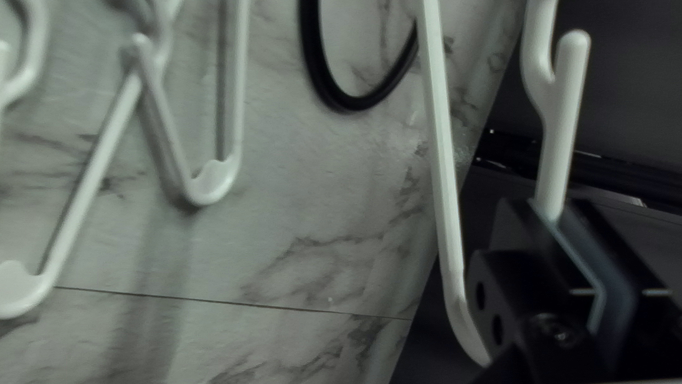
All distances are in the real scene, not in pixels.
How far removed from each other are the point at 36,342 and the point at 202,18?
137mm

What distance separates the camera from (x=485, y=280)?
143 millimetres

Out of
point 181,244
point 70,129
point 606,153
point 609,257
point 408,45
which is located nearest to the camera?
point 609,257

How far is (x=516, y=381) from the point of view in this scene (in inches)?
4.25

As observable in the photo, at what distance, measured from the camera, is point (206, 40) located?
0.866ft

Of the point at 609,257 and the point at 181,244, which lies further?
the point at 181,244

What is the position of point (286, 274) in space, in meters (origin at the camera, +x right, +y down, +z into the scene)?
(-0.032, 0.049, 0.389)

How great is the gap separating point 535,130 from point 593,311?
2.217 feet

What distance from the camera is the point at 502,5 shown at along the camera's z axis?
605mm

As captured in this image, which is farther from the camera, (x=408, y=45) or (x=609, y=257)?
(x=408, y=45)

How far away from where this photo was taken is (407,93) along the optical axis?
0.47 metres

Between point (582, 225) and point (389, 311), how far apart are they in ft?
1.51

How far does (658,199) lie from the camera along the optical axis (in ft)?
2.30

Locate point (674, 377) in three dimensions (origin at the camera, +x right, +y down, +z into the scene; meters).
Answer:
(0.054, 0.031, 0.112)

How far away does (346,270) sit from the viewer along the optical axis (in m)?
0.47

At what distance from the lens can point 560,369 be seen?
104 millimetres

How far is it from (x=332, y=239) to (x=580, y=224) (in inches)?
11.69
